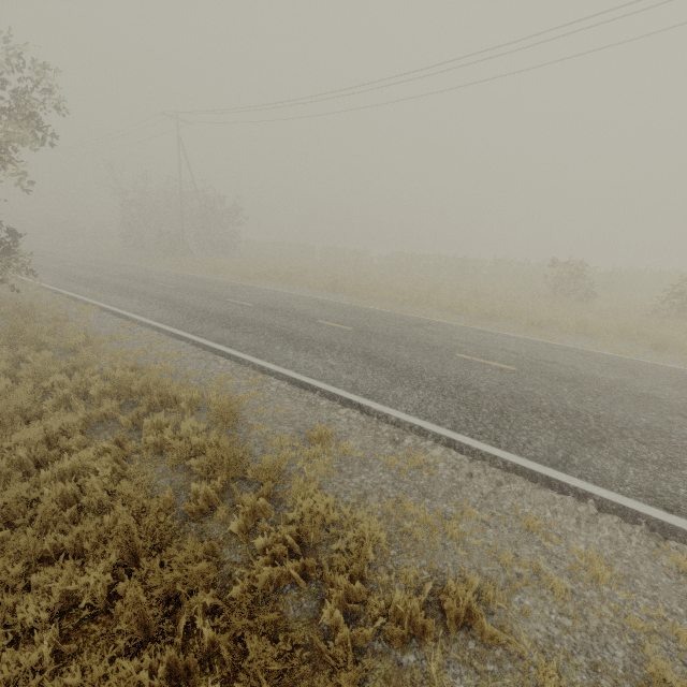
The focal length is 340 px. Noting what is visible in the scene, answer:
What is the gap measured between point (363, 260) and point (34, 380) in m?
25.0

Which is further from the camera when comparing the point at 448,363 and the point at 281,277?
the point at 281,277

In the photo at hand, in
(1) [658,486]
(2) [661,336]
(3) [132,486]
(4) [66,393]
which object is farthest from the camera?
(2) [661,336]

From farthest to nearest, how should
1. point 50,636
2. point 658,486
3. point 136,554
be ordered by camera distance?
1. point 658,486
2. point 136,554
3. point 50,636

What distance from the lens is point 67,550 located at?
12.8 feet

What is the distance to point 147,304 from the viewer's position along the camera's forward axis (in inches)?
546

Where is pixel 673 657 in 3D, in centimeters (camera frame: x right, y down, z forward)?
(295, 280, 307)

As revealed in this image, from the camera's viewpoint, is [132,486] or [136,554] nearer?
[136,554]

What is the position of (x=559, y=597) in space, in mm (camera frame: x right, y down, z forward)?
(2227, 2614, 3537)

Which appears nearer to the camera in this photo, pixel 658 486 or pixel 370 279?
pixel 658 486

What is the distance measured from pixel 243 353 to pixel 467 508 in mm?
6656

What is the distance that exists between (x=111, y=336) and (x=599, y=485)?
1218cm

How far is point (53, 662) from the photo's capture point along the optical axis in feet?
9.30

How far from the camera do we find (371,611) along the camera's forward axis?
3.26m

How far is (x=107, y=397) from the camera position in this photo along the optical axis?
22.5 ft

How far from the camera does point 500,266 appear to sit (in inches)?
952

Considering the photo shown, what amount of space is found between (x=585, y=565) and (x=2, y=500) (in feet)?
22.9

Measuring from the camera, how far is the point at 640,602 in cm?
351

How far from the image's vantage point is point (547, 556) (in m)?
3.98

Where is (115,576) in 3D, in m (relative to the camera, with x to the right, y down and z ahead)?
(-2.21, 2.26, 3.33)

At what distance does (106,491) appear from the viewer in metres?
4.91
